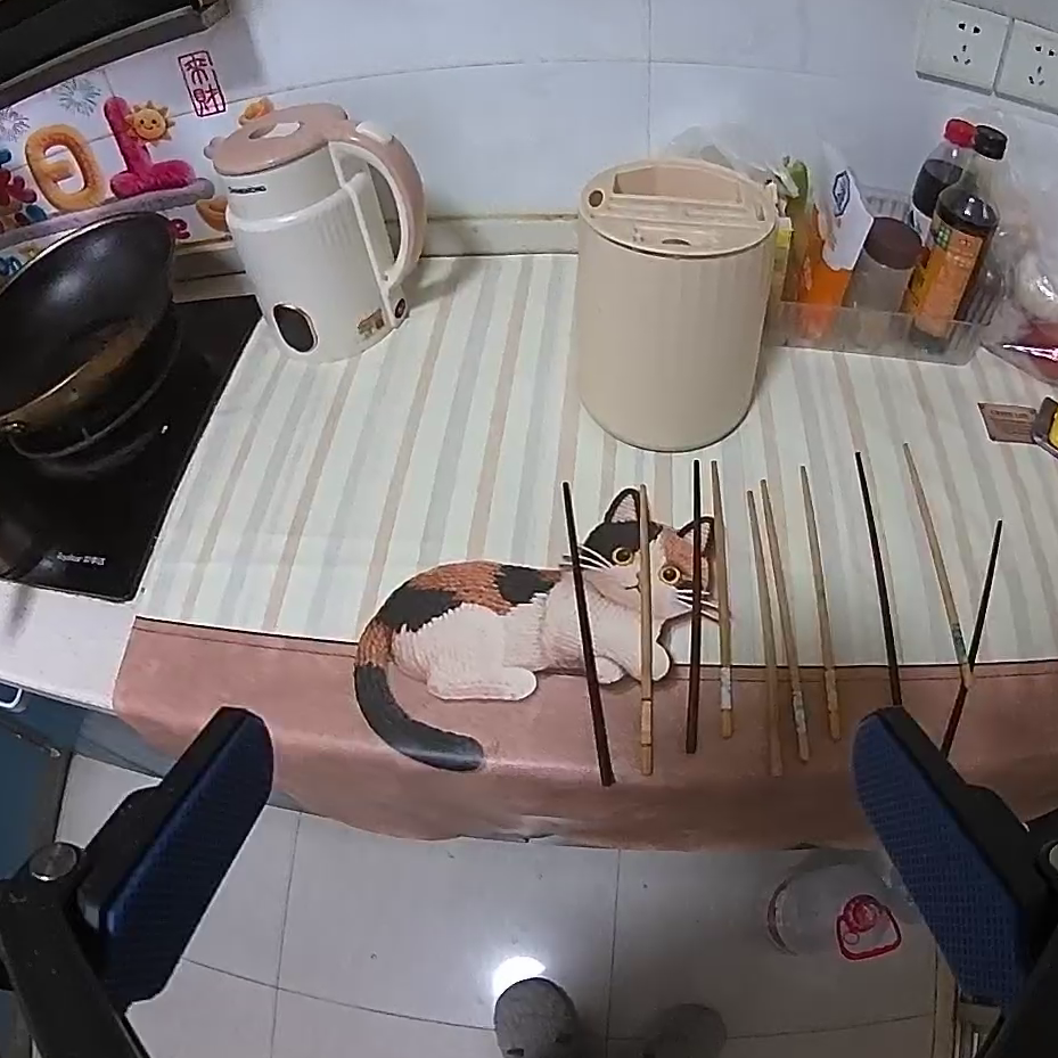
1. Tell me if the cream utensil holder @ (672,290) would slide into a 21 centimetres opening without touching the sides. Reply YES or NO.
YES.
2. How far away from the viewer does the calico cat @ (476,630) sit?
About 50.5 centimetres from the camera.
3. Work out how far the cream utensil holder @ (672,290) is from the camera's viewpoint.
About 44.5 centimetres.
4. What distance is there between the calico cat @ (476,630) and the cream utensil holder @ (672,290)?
roughly 27.7 centimetres
